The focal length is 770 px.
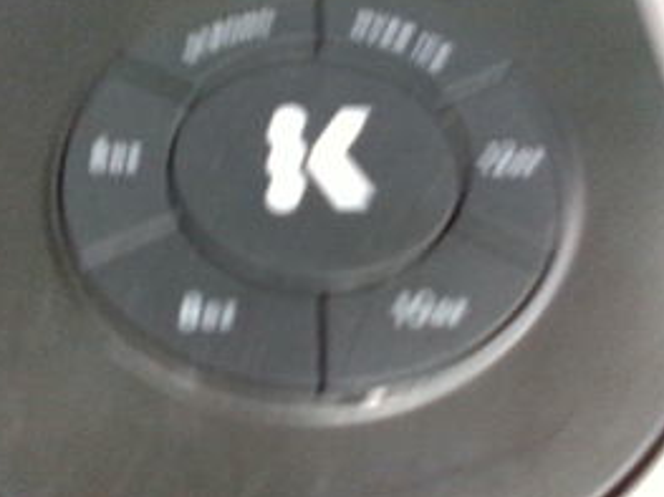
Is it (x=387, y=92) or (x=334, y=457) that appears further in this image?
(x=387, y=92)

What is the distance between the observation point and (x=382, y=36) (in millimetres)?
117

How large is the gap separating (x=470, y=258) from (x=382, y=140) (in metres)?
0.021

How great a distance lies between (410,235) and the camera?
0.328ft

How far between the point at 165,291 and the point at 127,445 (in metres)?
0.019

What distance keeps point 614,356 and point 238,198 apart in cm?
5.1

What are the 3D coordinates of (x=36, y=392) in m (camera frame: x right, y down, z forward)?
(-0.033, 0.016, 0.088)

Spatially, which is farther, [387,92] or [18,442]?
[387,92]

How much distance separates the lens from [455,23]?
12.0 centimetres

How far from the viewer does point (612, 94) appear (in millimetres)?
115

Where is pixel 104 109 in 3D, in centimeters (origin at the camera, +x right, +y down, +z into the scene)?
(-3.1, -1.9, 10.8)

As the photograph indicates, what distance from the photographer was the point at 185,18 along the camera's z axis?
0.118 metres

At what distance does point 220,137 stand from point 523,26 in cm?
5.2

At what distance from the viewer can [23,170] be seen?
10.3 centimetres

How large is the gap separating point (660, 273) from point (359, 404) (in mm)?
44

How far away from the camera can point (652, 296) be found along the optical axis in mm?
98

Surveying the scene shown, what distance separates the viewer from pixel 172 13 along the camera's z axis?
11.9cm

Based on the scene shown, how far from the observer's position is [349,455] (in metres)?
0.086

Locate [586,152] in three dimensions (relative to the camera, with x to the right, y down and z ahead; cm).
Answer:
(3.6, -1.4, 10.9)

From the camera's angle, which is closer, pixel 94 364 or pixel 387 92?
pixel 94 364
